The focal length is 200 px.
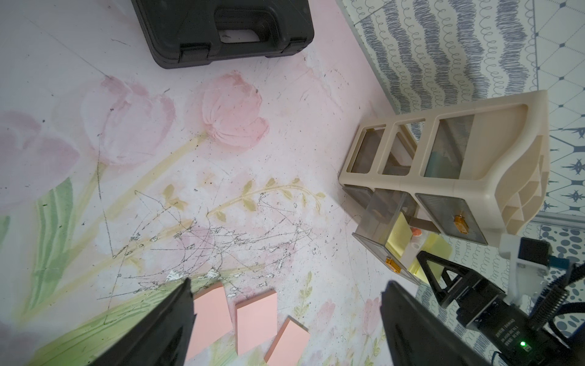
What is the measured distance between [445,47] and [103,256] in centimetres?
68.3

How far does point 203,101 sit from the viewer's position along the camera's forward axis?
294 millimetres

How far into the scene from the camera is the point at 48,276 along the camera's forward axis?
0.710 feet

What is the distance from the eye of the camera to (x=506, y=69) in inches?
16.42

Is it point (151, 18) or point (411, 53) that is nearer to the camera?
point (151, 18)

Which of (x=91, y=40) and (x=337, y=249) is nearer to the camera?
(x=91, y=40)

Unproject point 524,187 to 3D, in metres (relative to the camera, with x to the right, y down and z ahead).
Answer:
(0.374, 0.014, 0.324)

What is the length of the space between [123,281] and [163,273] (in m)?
0.042

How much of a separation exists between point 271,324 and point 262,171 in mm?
259

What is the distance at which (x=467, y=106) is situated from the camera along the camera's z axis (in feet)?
1.082

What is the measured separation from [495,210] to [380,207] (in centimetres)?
14.6

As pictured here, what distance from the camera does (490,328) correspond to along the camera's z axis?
26.7cm

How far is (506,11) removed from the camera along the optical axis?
13.87 inches

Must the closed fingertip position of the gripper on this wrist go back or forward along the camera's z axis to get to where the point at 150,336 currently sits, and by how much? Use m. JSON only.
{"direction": "back", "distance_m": 0.028}

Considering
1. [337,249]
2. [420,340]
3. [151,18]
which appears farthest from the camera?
[337,249]

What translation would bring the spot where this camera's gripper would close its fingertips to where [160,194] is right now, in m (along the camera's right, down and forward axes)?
(-0.169, -0.031, 0.175)

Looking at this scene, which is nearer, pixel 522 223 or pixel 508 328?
pixel 508 328

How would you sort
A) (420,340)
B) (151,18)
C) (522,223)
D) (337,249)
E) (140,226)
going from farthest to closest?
(337,249)
(522,223)
(140,226)
(151,18)
(420,340)

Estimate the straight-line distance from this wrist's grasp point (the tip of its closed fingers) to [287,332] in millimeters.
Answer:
381

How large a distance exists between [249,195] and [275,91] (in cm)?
17.7

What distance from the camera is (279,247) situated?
1.266 feet

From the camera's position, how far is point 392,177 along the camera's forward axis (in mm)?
358

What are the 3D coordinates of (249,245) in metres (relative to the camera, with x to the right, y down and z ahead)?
(-0.067, 0.106, 0.349)

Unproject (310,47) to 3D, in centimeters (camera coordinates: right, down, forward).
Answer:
(4.3, -23.9, 40.1)

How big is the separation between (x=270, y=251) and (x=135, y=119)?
275 mm

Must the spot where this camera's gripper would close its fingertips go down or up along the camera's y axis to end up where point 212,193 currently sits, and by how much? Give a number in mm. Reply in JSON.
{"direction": "up", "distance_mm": 29}

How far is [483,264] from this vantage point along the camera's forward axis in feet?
2.415
